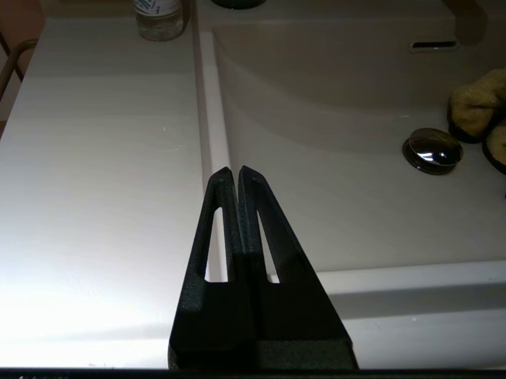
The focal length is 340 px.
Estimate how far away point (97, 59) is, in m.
0.53
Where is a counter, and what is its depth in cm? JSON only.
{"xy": [88, 185], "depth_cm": 39.8}
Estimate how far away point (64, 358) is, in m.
0.29
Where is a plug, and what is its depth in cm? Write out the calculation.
Pixel: (433, 151)
Endpoints: (409, 136), (455, 165)
Apparent size = sqrt((455 - 409)^2 + (165 - 136)^2) = 54 px
Real size: about 6.9 cm
Depth = focal length * real size / apparent size = 340 * 6.9 / 54 = 43.4 cm
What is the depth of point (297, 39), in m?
0.48
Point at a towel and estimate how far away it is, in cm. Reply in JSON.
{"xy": [494, 116], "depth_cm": 47.0}
